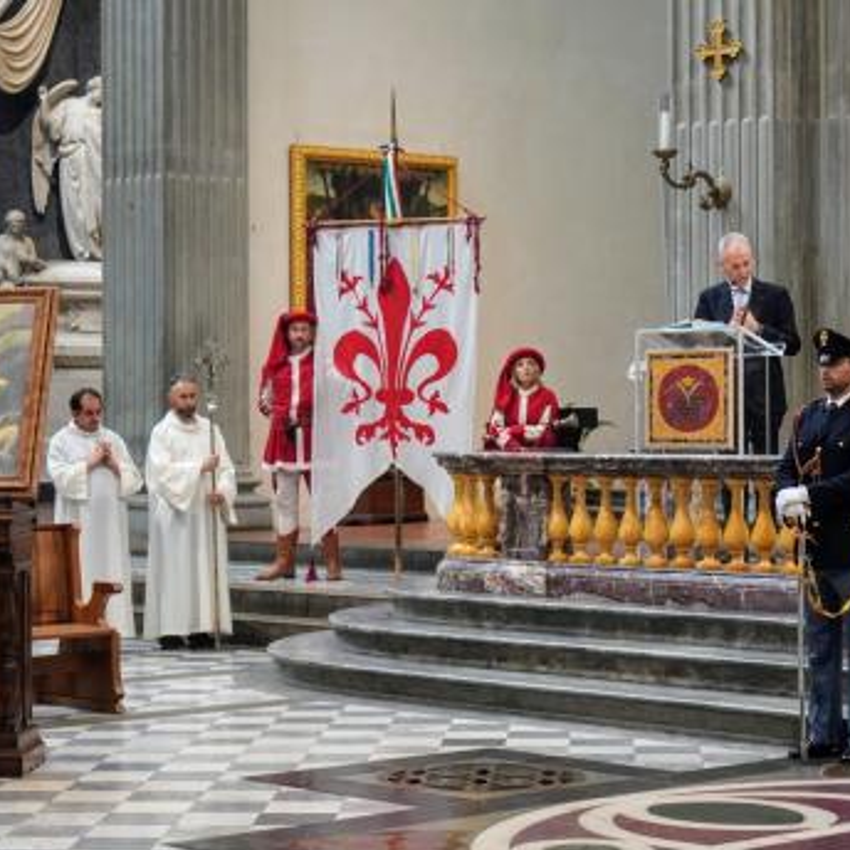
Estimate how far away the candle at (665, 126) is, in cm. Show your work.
Edge pixels: (665, 93), (665, 151)
Actual size ≈ 34.2 cm
Size in pixels = 151 − 93 = 58 px
Focal length ≈ 2450 px
Distance from the camera = focal length × actual size ÷ size in pixels = 2450 × 34.2 ÷ 58 = 1444.7 cm
